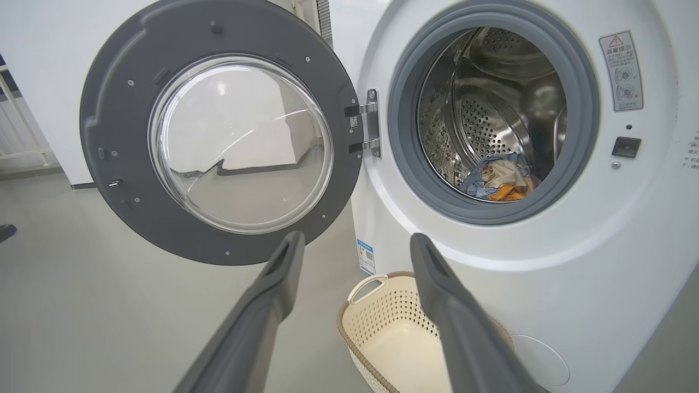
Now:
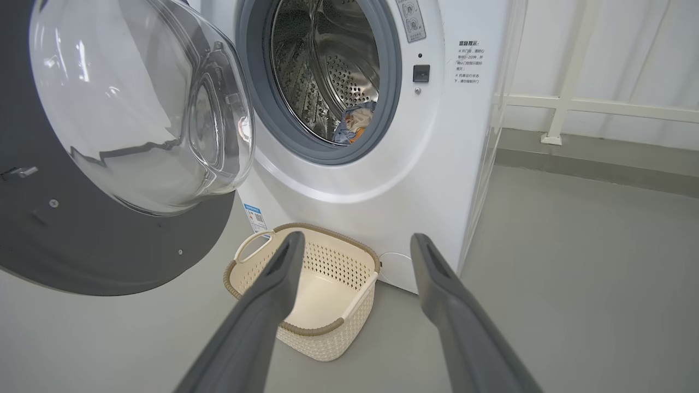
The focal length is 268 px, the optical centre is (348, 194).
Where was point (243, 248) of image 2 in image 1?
[357, 289]
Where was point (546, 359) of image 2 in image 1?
out of view
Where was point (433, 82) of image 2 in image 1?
[643, 159]
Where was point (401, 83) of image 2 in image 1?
[592, 152]
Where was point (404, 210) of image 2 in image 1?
[562, 296]
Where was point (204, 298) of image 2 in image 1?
[307, 325]
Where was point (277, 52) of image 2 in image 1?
[421, 99]
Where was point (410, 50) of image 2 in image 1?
[616, 119]
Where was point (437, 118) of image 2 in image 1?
[641, 202]
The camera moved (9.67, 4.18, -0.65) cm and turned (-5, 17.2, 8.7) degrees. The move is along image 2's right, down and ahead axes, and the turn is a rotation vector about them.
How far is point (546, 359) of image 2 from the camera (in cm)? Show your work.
In image 1: out of view, so can't triangulate
Depth ≈ 43.5 cm
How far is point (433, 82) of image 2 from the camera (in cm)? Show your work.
In image 1: (643, 159)
Lens distortion: too large to triangulate
Depth ≈ 34.2 cm
